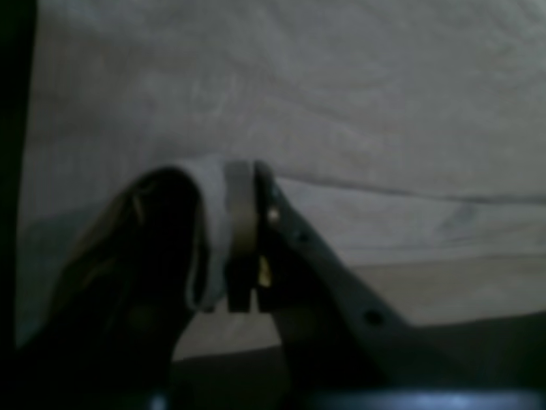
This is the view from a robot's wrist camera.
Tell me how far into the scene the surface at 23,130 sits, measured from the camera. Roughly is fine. Roughly 0.13m from the viewpoint.
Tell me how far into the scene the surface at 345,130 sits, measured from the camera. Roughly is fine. Roughly 0.21m from the viewpoint.
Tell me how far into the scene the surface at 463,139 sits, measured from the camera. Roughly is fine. Roughly 0.26m from the viewpoint.
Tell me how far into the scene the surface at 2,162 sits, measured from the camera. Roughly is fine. Roughly 0.12m from the viewpoint.
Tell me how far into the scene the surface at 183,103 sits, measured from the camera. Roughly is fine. Roughly 0.16m from the viewpoint.
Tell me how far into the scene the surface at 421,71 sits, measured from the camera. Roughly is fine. Roughly 0.24m from the viewpoint.
